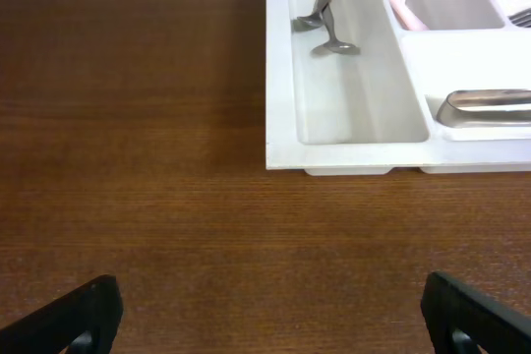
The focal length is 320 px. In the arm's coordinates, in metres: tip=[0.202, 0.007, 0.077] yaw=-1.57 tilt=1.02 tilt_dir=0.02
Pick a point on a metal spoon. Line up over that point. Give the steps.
Metal spoon: pixel (314, 20)
Going straight down, the gripper lands at: (275, 328)
Gap right in the image ≈ 0.035 m
Gap up in the image ≈ 0.272 m
Image right, in the arm's axes = (cos(yaw), sin(yaw)) = (cos(-1.57), sin(-1.57)) = (0.001, -1.000)
Image up, in the arm's axes = (-sin(yaw), cos(yaw)) = (1.000, 0.001)
Move = gap right * image right + gap up * image up = 0.035 * (0.001, -1.000) + 0.272 * (1.000, 0.001) = (0.272, -0.035) m
Goal = tip + move = (0.202, 0.007) + (0.272, -0.035) = (0.474, -0.028) m
Distance to move = sqrt(0.272^2 + (-0.035)^2) = 0.274 m
Lined up before the move (within 0.02 m)? 0.274 >= 0.02, so no
